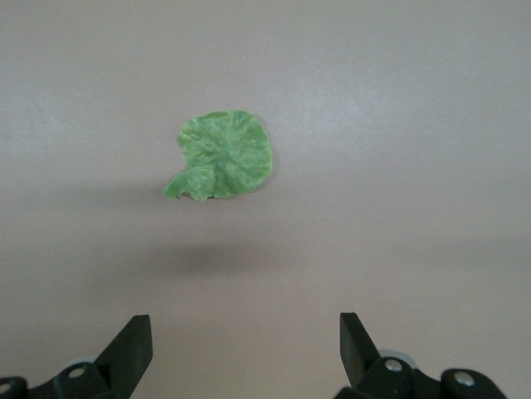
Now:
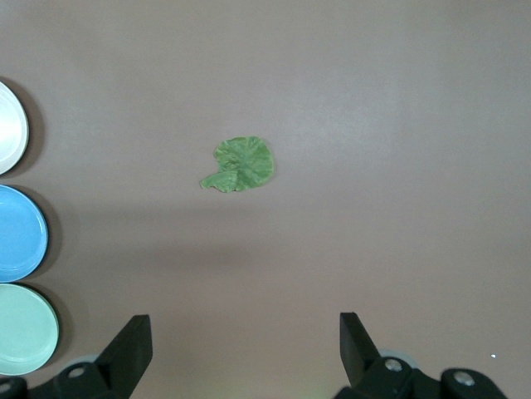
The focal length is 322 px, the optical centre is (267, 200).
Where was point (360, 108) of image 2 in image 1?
[414, 67]
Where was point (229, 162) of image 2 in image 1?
[202, 153]
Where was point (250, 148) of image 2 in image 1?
[236, 130]
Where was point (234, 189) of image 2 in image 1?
[211, 196]
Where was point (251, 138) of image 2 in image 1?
[237, 113]
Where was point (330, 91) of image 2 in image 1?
[366, 37]
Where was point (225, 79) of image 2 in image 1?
[194, 16]
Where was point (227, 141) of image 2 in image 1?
[198, 119]
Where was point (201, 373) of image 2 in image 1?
out of view
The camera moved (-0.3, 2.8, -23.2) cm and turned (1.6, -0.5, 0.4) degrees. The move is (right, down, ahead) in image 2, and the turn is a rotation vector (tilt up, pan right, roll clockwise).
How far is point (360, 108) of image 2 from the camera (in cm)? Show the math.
Same point in image 1: (414, 67)
Lens distortion: small
Without the rotation = (414, 67) rotated by (-1.6, 0.5, -0.4) degrees = (415, 76)
Shift in x = 415 − 360 = 55 px
Pixels from centre = 415 − 267 = 148 px
Depth = (focal length × move right − pixels from centre × move ahead) ÷ shift = (322 × (-0.3) − 148 × (-23.2)) ÷ 55 = (-96.6 − (-3433.6)) ÷ 55 = 3337 ÷ 55 = 60.7 cm
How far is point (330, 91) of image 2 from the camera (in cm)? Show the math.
Same point in image 1: (366, 37)
Lens distortion: small
Without the rotation = (366, 37) rotated by (-1.6, 0.5, -0.4) degrees = (367, 47)
Shift in y = 47 − 91 = -44 px
Pixels from centre = 47 − 200 = -153 px
Depth = (focal length × move down − pixels from centre × move ahead) ÷ shift = (322 × 2.8 − (-153) × (-23.2)) ÷ (-44) = (901.6 − 3549.6) ÷ (-44) = -2648 ÷ (-44) = 60.2 cm
